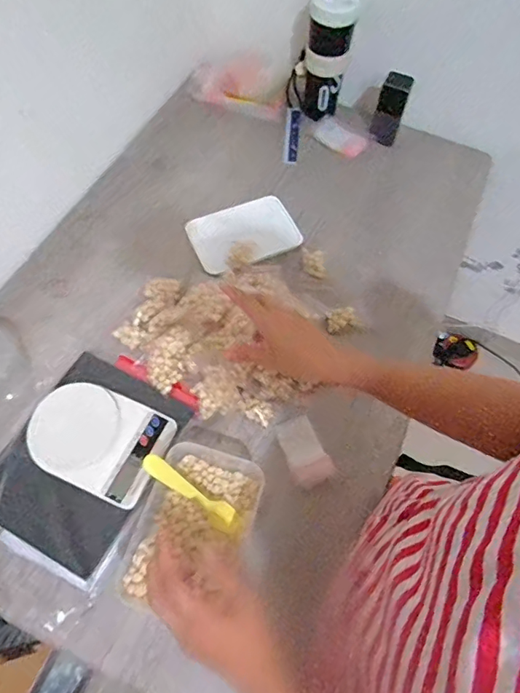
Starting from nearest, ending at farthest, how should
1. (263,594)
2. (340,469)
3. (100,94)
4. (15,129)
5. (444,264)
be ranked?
(263,594) → (340,469) → (15,129) → (100,94) → (444,264)

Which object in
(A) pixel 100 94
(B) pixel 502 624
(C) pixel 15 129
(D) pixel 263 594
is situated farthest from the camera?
(A) pixel 100 94

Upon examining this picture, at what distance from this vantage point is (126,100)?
927 millimetres

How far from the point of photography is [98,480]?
64.2 cm

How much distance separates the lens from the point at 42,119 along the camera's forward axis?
0.840 m

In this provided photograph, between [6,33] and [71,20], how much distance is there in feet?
0.386

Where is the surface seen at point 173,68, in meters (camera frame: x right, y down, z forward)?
(-0.173, -0.561, 0.953)

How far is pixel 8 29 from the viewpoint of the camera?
789 mm

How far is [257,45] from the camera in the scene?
0.934 metres

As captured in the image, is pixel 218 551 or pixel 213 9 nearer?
pixel 218 551

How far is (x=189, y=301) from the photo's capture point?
0.741 metres

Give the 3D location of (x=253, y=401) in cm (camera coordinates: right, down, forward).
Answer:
(-0.8, 8.1, 71.2)

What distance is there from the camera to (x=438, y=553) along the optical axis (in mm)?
326

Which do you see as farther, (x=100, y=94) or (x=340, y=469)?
(x=100, y=94)

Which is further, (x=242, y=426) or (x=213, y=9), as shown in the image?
(x=213, y=9)

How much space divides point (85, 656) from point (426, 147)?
43.35 inches

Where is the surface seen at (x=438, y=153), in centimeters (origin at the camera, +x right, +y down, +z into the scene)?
(40.3, -43.6, 105.6)

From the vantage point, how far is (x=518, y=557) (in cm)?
25.6

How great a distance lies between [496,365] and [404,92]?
973 mm

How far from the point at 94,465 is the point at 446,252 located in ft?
3.671

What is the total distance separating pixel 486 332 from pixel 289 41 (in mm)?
1067

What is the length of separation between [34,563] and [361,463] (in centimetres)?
44.4

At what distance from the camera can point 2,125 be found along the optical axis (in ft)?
2.607
